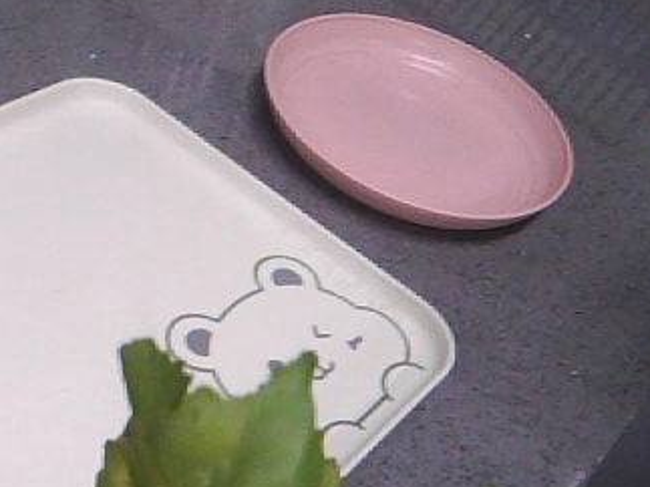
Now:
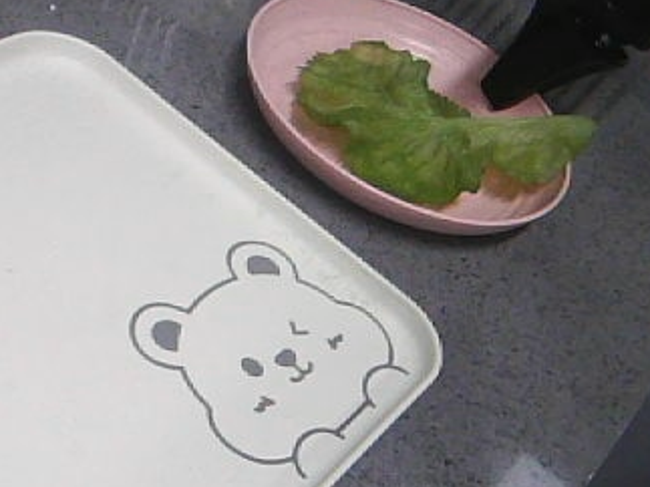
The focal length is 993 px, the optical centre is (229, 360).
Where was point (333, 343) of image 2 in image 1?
[353, 344]
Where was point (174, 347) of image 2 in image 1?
[206, 352]
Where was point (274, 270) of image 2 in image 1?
[298, 281]
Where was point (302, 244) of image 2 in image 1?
[324, 256]
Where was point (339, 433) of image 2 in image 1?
[359, 425]
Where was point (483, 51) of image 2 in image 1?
[492, 64]
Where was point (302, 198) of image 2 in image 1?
[324, 215]
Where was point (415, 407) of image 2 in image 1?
[430, 399]
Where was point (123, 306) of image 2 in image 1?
[160, 318]
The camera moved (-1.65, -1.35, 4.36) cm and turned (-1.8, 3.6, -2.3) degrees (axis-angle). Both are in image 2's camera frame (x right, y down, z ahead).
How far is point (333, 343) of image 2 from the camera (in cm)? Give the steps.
In image 1: (353, 344)
Lens distortion: small
Without the rotation = (353, 344) rotated by (1.8, -3.6, 2.3) degrees = (291, 317)
Disparity in x = 291 - 333 = -42 px
Pixels from centre = 291 - 229 = 62 px
Depth = (focal length · move right - pixels from centre · move ahead) / disparity = (993 · (-1.65) - 62 · 4.36) / (-42) = (-1638.45 - 270.32) / (-42) = -1908.77 / (-42) = 45.4 cm
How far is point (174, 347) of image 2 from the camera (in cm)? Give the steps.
In image 1: (206, 352)
Lens distortion: small
Without the rotation = (206, 352) rotated by (1.8, -3.6, 2.3) degrees = (144, 319)
Disparity in x = 144 - 174 = -30 px
Pixels from centre = 144 - 229 = -85 px
Depth = (focal length · move right - pixels from centre · move ahead) / disparity = (993 · (-1.65) - (-85) · 4.36) / (-30) = (-1638.45 - (-370.6)) / (-30) = -1267.85 / (-30) = 42.3 cm
